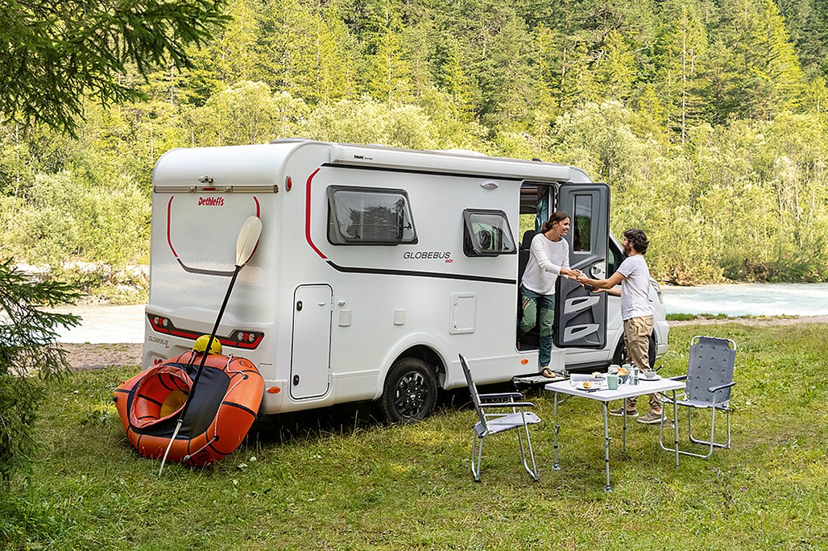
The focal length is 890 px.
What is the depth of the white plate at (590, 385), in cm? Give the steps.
Opposite edges: (574, 386), (607, 386)
True size: about 21.4 cm
Size in pixels = 607 - 574 = 33 px
Distance from the camera = focal length * true size / size in pixels = 890 * 21.4 / 33 = 577.2 cm
